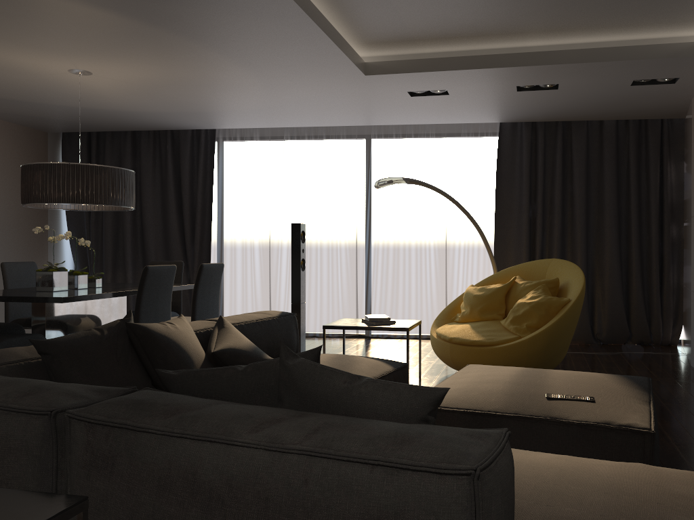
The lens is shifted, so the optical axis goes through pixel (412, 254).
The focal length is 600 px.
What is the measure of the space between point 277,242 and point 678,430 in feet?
17.1

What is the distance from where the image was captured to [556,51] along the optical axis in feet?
15.0

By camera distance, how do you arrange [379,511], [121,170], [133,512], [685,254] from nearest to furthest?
1. [379,511]
2. [133,512]
3. [121,170]
4. [685,254]

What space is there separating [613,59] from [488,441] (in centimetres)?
397

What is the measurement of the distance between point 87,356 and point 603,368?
4.38 meters

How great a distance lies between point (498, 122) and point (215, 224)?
3684mm

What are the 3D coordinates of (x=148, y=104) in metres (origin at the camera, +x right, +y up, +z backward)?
(-2.58, 1.47, -5.84)

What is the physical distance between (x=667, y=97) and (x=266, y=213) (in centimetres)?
470

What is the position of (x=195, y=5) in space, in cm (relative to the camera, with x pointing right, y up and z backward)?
(-126, 145, -347)

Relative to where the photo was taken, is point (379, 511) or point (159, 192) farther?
point (159, 192)

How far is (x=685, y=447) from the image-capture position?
3260mm

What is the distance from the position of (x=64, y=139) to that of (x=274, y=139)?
2.68m

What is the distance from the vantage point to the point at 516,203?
6768 millimetres

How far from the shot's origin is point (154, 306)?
4.24m

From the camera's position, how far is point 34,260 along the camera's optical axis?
704 centimetres

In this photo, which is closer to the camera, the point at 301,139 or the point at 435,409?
the point at 435,409

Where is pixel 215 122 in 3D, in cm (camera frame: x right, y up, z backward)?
(-221, 147, -668)

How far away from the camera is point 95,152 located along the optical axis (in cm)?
741

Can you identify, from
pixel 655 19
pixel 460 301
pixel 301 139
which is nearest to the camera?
pixel 655 19

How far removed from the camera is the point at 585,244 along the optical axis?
665 centimetres

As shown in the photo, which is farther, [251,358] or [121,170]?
[121,170]

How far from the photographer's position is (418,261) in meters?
7.24

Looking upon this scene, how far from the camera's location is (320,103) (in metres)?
5.80
